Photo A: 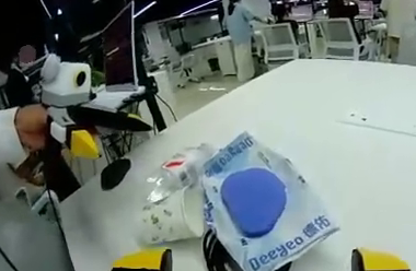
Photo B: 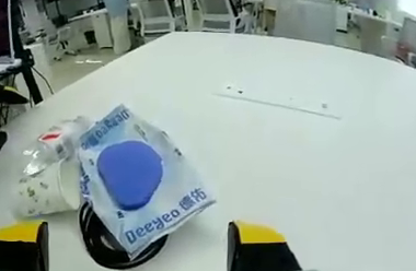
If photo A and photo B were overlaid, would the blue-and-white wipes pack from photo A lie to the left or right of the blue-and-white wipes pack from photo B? right
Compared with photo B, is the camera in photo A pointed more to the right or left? left
